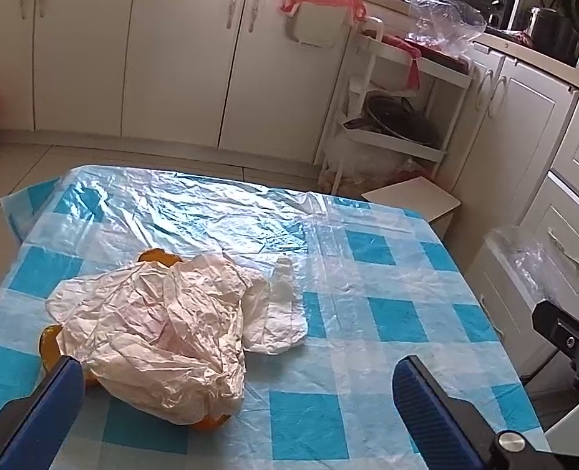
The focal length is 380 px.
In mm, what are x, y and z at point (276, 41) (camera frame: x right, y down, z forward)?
(-28, -651, 1179)

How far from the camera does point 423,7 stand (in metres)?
0.99

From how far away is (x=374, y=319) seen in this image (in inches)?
14.10

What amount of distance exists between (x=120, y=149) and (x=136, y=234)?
44.42 inches

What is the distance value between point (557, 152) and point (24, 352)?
105.5 centimetres

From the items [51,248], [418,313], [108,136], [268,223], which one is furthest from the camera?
[108,136]

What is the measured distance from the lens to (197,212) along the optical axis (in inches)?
16.60

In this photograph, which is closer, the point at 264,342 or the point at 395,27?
the point at 264,342

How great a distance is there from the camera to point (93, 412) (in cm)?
20.7

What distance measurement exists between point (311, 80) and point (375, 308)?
1086 millimetres

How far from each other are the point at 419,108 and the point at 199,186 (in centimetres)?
114.8

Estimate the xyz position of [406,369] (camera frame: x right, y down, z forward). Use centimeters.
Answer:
(3.5, 3.9, 10.5)

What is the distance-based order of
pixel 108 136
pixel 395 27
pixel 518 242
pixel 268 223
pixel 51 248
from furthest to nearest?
pixel 108 136
pixel 395 27
pixel 518 242
pixel 268 223
pixel 51 248

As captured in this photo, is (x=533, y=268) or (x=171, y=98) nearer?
(x=533, y=268)

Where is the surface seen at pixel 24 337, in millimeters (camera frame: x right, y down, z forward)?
(-196, 76, 230)

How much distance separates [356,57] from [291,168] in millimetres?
496

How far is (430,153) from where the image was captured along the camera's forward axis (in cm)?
122.8

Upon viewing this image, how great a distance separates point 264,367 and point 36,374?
171 millimetres

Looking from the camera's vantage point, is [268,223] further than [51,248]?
Yes

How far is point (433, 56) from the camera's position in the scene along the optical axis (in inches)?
40.38

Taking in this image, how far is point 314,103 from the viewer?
4.334ft

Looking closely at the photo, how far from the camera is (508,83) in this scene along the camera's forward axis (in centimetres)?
93.1

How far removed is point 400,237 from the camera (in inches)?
19.41
